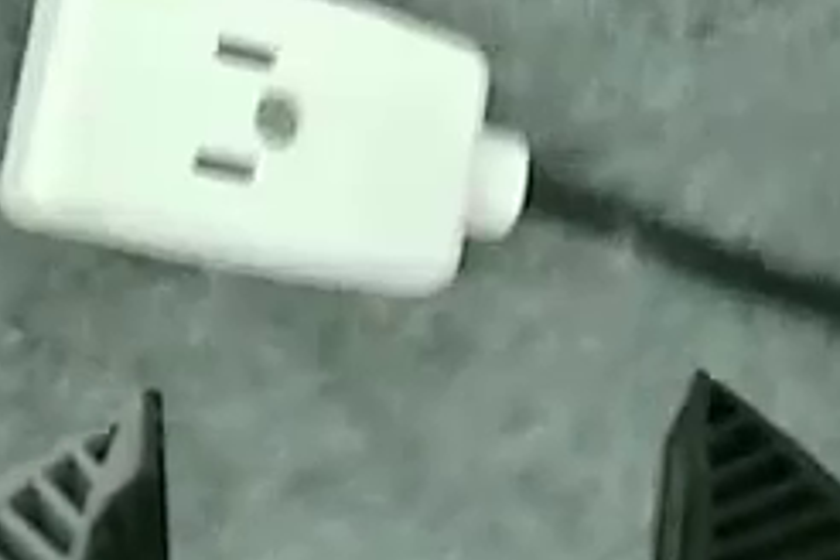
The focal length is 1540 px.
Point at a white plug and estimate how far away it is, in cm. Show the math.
Position in the image: (227, 117)
Edges: (21, 71), (526, 176)
Size in the image = √((526 − 21)² + (176 − 71)²) = 516 px
True size ≈ 5.9 cm
Distance = focal length × true size ÷ size in the image = 1540 × 5.9 ÷ 516 = 17.6 cm
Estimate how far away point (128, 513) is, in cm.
11.0
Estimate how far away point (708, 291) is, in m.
0.201
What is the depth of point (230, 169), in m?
0.161
